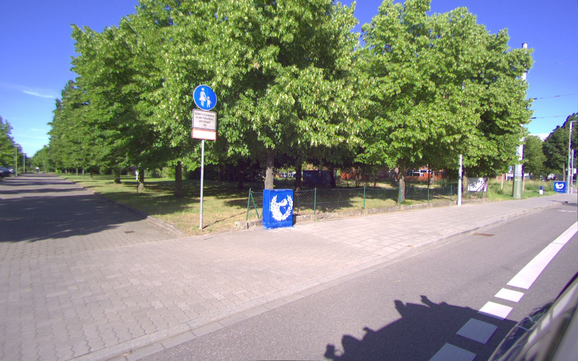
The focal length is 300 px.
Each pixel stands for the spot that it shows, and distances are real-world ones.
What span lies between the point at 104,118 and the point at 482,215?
15.9 metres

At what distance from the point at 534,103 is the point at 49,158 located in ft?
304

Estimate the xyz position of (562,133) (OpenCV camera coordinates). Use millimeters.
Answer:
(50148, -7544, 54114)

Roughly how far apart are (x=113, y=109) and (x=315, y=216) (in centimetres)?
1005

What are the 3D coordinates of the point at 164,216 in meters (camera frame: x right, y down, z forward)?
(-3.54, 1.11, 8.79)

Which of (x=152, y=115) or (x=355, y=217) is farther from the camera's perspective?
(x=355, y=217)

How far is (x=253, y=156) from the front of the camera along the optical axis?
9.52 metres

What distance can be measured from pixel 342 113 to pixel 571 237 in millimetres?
6950

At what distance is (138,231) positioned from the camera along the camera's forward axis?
7.18 m

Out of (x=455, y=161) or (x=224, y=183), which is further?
(x=224, y=183)

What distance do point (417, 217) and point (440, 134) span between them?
394 centimetres

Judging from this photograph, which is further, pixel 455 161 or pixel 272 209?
pixel 455 161

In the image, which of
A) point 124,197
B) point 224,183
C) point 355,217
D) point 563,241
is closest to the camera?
point 563,241

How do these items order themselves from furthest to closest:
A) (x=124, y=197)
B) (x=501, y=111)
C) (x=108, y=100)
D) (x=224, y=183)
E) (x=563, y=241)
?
(x=224, y=183) → (x=501, y=111) → (x=124, y=197) → (x=108, y=100) → (x=563, y=241)

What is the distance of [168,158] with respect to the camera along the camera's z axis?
1331 cm

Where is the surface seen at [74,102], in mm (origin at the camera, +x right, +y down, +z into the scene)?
(-16515, -5616, 23473)

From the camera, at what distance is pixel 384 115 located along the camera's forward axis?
14255mm

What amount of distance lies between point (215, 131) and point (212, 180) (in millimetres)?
28730

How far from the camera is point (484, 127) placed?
1734 cm

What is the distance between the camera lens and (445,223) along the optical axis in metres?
9.42

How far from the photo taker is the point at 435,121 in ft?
37.1

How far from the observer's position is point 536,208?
1520 cm

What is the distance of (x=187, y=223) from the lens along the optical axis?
781cm
